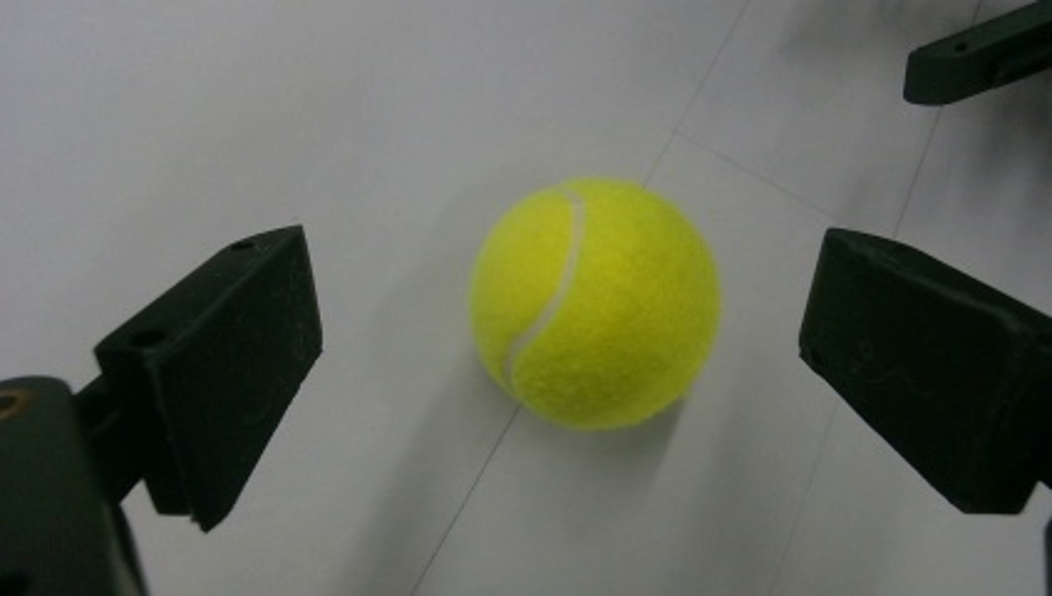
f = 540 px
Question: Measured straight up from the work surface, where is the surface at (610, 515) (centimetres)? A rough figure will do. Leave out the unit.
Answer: 0

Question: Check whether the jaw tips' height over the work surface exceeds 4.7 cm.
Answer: Yep.

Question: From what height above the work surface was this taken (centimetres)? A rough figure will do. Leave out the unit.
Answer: 17

